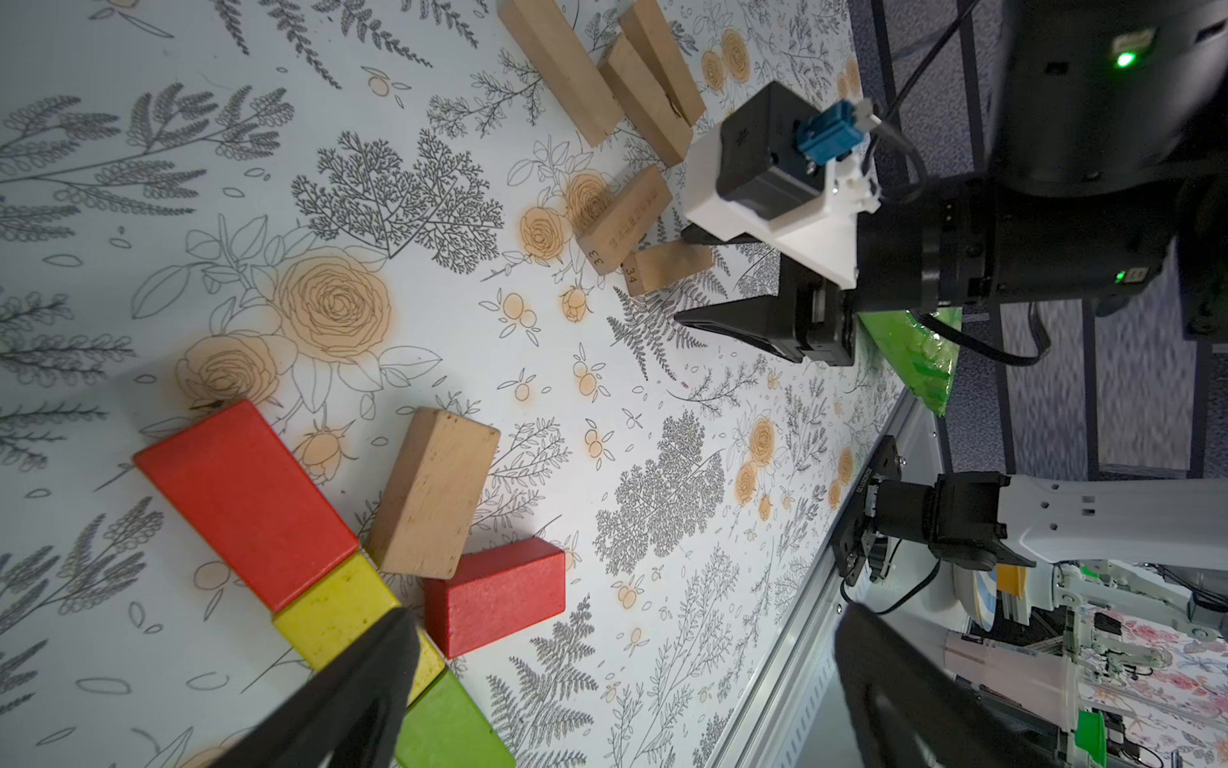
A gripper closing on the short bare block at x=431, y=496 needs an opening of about 3.7 cm.
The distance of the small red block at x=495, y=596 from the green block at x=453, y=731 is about 4.9 cm.
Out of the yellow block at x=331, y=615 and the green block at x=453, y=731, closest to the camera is the yellow block.
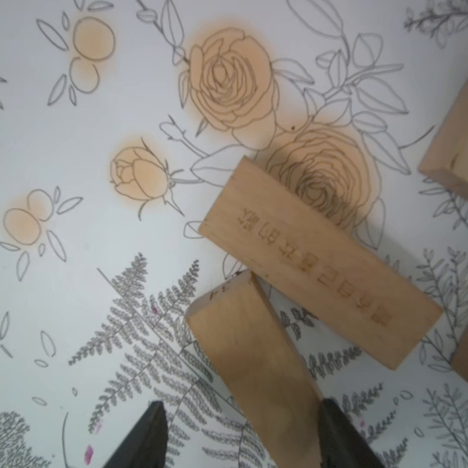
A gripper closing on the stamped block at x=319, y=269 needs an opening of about 2.5 cm.
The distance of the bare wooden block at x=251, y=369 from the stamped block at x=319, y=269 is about 3.8 cm.
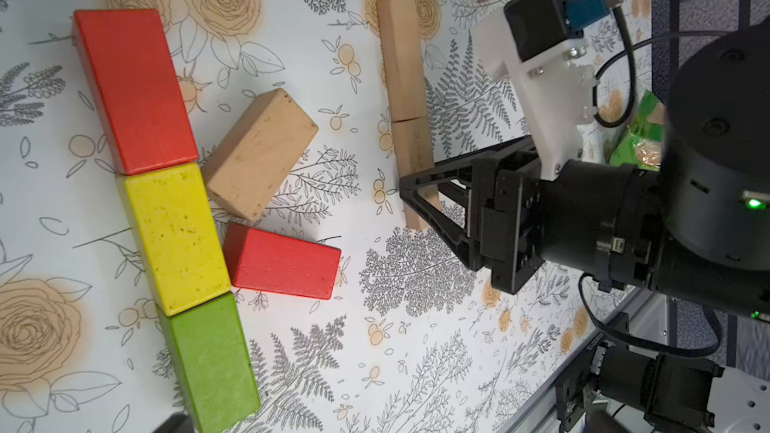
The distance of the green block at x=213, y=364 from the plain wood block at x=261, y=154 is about 9.6 cm.
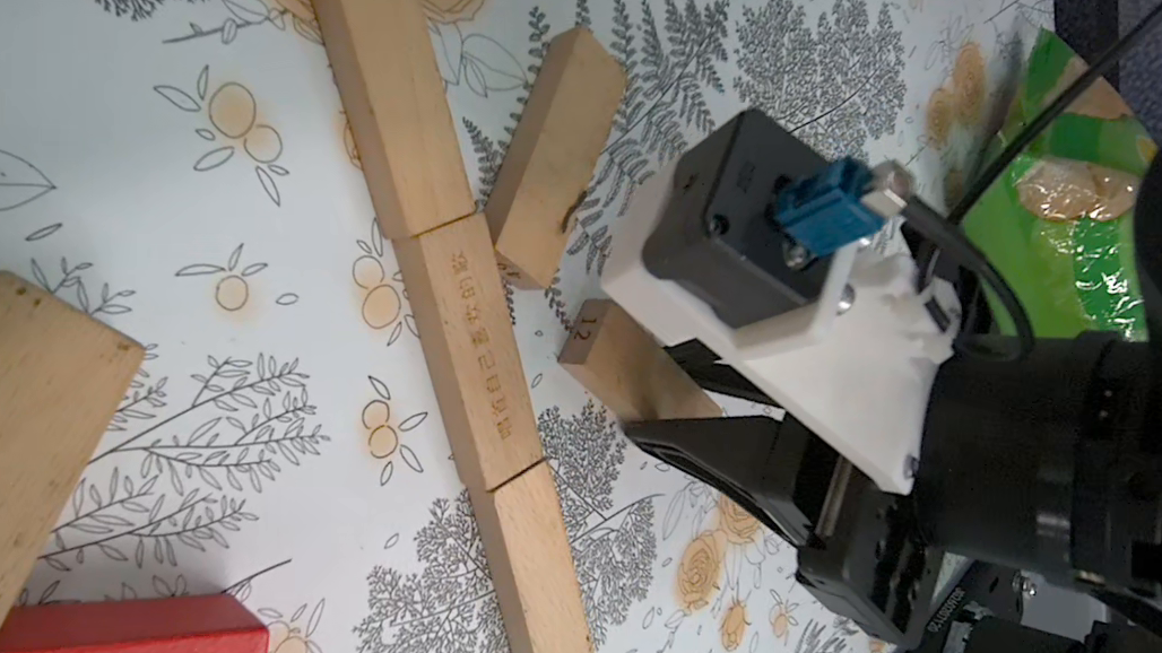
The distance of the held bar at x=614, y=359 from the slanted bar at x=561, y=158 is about 6.6 cm.
